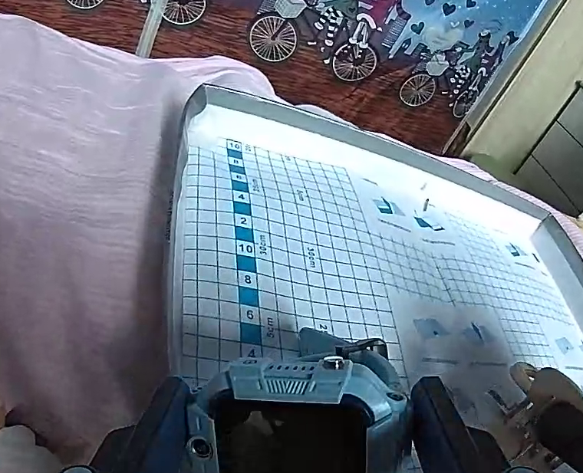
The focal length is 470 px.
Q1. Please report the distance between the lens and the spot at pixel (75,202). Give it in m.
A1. roughly 0.211 m

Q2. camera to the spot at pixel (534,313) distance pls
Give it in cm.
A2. roughly 32.7 cm

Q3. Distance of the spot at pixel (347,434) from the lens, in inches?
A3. roughly 3.8 in

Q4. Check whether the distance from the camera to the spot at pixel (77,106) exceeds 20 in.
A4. no

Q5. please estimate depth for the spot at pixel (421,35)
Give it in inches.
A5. roughly 34.8 in

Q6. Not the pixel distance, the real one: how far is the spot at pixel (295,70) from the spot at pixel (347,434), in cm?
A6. roughly 88.9 cm

